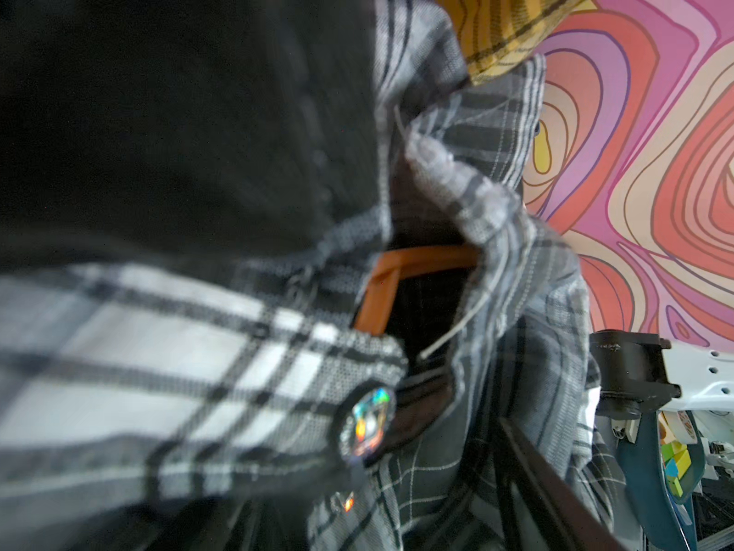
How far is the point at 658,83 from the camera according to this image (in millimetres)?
457

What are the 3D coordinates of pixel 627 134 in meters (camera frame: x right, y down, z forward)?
(0.430, -0.218, 0.500)

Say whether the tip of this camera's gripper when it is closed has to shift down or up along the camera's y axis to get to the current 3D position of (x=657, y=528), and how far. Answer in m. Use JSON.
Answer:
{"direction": "down", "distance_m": 0.407}

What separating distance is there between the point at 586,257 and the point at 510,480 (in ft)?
2.225

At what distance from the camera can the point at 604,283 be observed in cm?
60.9

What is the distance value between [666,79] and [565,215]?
22.9 centimetres

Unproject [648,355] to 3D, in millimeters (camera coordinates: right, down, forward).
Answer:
(299, 79, 323)

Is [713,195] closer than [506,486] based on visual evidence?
No

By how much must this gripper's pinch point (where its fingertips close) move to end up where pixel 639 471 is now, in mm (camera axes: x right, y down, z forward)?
(511, 295, 480)

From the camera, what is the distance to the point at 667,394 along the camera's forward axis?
30.8 cm

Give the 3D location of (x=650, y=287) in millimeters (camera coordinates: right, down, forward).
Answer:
(526, 21, 566)

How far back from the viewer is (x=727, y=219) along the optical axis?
0.469m

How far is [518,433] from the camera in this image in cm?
7.8

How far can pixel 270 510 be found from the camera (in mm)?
66

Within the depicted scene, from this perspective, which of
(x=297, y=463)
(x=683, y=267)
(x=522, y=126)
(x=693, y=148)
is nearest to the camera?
(x=297, y=463)

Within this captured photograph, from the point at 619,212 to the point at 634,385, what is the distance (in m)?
0.365

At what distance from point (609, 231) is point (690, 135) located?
0.554 feet

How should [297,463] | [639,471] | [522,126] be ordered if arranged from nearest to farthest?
[297,463] < [522,126] < [639,471]

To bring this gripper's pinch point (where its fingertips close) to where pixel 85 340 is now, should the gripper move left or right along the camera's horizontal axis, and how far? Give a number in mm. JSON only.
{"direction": "left", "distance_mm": 42}

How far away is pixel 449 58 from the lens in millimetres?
86

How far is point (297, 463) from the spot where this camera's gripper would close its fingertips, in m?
0.039

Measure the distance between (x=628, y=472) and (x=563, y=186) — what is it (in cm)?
52.8

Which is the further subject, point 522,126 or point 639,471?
point 639,471

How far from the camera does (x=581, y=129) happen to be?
535mm

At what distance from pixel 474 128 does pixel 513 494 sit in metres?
0.090

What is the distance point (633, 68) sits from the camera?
0.467m
